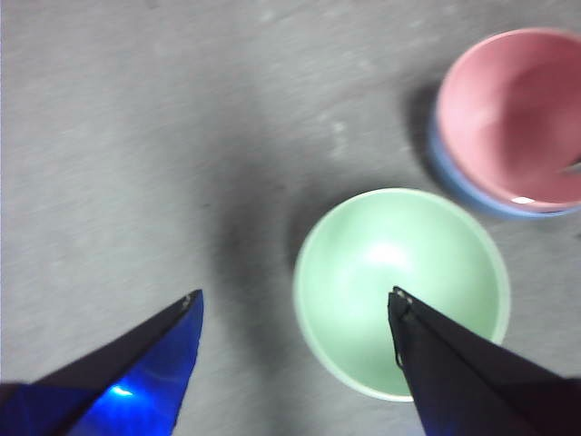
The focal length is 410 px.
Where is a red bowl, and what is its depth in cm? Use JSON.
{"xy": [514, 118], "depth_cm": 39.3}
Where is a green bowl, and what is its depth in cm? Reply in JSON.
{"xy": [381, 255], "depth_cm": 36.9}
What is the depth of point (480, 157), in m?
0.392
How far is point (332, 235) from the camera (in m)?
0.336
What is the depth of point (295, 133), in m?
0.421
